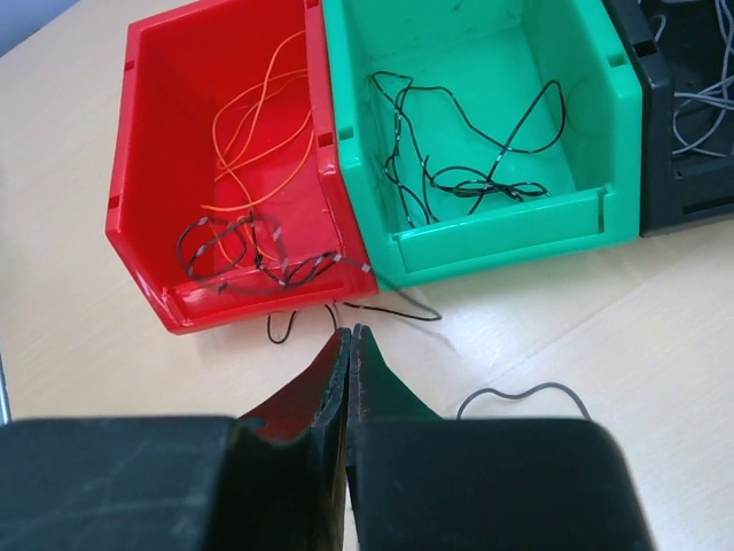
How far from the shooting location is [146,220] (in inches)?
9.23

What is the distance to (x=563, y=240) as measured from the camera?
0.202 meters

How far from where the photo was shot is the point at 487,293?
0.238 meters

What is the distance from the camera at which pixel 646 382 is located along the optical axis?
0.669 ft

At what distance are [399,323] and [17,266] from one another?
0.302 metres

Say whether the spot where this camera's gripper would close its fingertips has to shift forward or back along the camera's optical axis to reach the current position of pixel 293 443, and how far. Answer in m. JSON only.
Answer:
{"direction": "back", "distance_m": 0.108}

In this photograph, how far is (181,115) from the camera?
0.934ft

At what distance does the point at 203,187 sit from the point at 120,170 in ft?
0.215

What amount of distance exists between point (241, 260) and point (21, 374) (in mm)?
177

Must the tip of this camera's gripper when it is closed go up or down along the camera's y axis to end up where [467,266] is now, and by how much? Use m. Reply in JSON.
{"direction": "up", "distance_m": 0.025}

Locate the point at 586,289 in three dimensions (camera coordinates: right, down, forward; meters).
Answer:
(0.108, 0.006, 0.225)

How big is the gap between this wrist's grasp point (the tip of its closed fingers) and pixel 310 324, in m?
0.114

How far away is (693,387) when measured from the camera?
199 mm

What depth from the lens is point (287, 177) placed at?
0.967ft

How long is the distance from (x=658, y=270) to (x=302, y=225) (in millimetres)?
194

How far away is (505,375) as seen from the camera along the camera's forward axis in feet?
0.728

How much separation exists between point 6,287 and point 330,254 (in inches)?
11.13

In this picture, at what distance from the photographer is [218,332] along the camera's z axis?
0.274 metres

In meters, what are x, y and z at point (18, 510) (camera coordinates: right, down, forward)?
(-0.023, 0.015, 0.030)

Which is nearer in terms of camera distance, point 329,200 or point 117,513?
point 117,513

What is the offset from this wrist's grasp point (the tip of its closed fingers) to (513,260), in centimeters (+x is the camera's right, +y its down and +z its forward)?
(7.2, -2.8, 6.1)

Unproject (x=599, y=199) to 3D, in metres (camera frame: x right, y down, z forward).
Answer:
(0.099, -0.034, 0.193)

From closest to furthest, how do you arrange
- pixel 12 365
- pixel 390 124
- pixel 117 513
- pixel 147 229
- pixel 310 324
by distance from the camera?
1. pixel 117 513
2. pixel 147 229
3. pixel 310 324
4. pixel 390 124
5. pixel 12 365

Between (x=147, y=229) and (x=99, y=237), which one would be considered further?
(x=99, y=237)

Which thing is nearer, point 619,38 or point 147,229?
point 619,38

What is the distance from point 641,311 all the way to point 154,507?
0.234 metres

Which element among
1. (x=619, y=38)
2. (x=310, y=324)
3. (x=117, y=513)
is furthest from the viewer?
(x=310, y=324)
